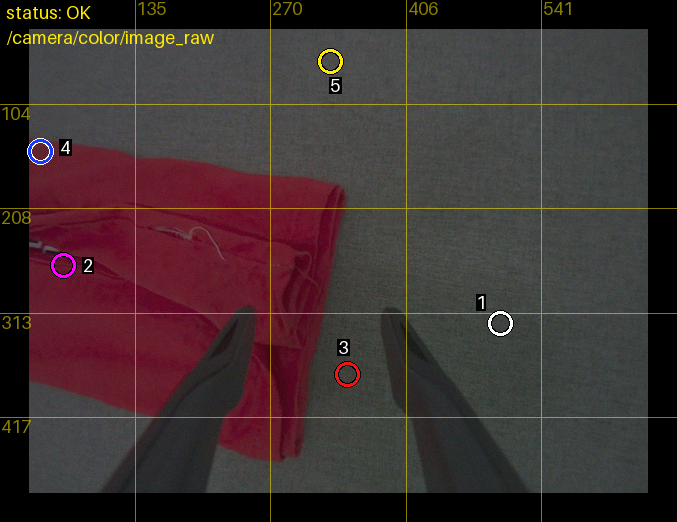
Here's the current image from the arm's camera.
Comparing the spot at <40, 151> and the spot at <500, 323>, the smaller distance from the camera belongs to the spot at <500, 323>.
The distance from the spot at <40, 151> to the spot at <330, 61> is eighteen centimetres.
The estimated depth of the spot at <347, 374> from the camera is fifteen centimetres.
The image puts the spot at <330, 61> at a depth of seventeen centimetres.
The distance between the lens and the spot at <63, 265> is sixteen centimetres.
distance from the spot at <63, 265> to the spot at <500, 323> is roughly twenty-two centimetres
